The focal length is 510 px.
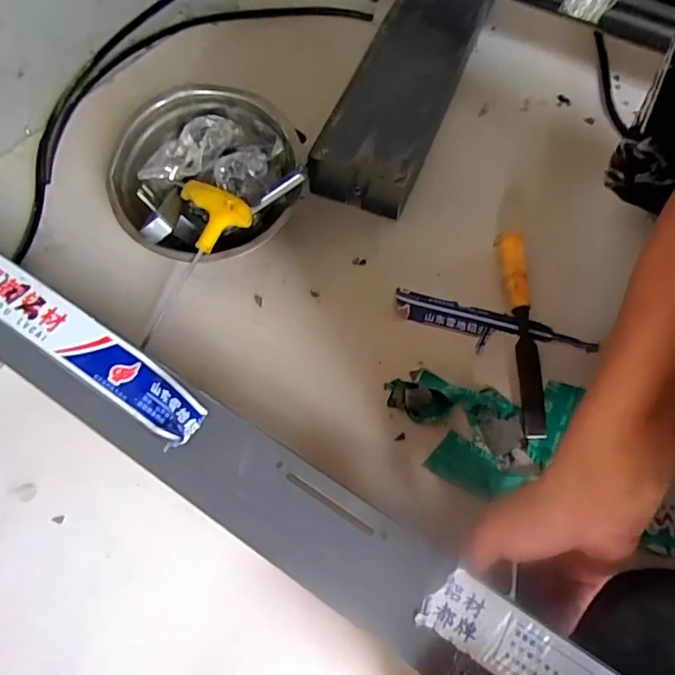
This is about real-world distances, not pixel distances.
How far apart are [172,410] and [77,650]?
198 millimetres

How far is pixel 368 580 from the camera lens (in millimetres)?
316

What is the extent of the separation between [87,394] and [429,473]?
27.4cm

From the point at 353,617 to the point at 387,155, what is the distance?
1.297 feet

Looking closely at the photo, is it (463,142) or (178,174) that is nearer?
(178,174)

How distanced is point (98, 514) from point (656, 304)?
42.6 centimetres

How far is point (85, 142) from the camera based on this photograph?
570 mm

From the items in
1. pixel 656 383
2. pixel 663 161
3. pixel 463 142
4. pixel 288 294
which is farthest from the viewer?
pixel 463 142

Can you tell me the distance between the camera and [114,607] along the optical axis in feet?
1.28

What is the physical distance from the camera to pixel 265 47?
67.3 centimetres

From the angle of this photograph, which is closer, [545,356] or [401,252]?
[545,356]

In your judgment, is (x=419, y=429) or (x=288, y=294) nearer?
(x=419, y=429)

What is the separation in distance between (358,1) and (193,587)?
2.350 ft

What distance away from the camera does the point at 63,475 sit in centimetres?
42.3

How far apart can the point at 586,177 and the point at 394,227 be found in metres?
0.24

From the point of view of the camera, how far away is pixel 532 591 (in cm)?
34.1

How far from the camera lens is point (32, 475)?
42.3 centimetres

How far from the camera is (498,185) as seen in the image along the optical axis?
0.59m

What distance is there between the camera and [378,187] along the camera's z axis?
515mm

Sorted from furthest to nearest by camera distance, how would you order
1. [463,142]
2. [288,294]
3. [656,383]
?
[463,142]
[288,294]
[656,383]

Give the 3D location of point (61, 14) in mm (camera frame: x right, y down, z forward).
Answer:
(-365, -427, 674)

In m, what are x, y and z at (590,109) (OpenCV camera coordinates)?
(0.303, -0.273, 0.610)

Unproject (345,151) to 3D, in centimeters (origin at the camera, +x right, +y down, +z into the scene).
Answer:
(0.7, -18.2, 49.9)
